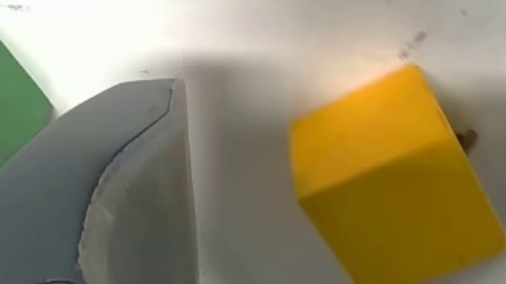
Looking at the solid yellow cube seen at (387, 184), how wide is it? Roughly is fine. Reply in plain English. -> The real-world width of the solid yellow cube seen at (387, 184) is close to 4cm.
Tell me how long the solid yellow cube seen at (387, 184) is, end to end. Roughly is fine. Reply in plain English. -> In the real world, the longest dimension of the solid yellow cube seen at (387, 184) is about 5cm.
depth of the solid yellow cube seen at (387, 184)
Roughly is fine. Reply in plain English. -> The solid yellow cube seen at (387, 184) lies at roughly 14cm from the camera.
